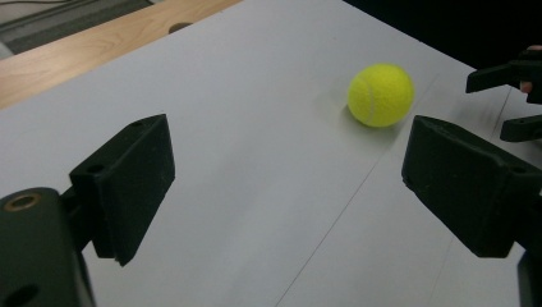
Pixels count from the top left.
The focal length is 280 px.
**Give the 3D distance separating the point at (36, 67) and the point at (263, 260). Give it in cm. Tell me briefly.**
roughly 34.5 centimeters

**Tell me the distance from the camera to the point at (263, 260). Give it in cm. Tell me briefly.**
Close to 21.5 centimeters.

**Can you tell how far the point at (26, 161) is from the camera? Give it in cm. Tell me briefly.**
I'd say 23.2 centimeters.

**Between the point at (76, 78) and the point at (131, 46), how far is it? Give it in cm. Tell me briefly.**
Around 9.9 centimeters.

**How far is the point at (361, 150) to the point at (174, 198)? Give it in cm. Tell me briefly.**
Around 19.2 centimeters.

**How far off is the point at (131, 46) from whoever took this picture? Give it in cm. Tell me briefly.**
36.8 centimeters.

